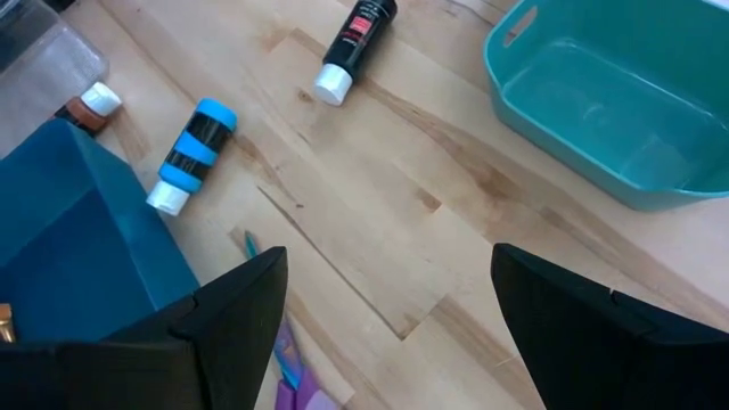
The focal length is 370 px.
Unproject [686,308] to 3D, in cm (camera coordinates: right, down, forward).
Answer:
(18.4, 6.1, 20.9)

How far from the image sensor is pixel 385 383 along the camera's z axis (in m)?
0.235

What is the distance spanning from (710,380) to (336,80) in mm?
278

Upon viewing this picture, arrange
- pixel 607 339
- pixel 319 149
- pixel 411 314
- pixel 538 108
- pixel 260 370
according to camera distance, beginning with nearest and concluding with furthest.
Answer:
pixel 607 339, pixel 260 370, pixel 411 314, pixel 538 108, pixel 319 149

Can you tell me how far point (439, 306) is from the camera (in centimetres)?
24.2

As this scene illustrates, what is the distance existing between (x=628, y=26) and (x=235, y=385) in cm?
30.1

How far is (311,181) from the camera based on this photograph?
29.6 cm

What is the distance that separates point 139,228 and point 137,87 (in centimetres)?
19.3

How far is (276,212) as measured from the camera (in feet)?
0.968

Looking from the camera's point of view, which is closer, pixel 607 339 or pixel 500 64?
pixel 607 339

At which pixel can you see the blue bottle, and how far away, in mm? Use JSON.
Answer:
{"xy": [190, 154], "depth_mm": 299}

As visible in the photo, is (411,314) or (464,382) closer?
(464,382)

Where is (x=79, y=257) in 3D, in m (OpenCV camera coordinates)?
(-0.252, 0.050, 0.326)

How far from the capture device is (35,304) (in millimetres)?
322

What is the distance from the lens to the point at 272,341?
93 millimetres

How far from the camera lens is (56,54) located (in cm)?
43.4

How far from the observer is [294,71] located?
1.108ft

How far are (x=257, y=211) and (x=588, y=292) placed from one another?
260 mm
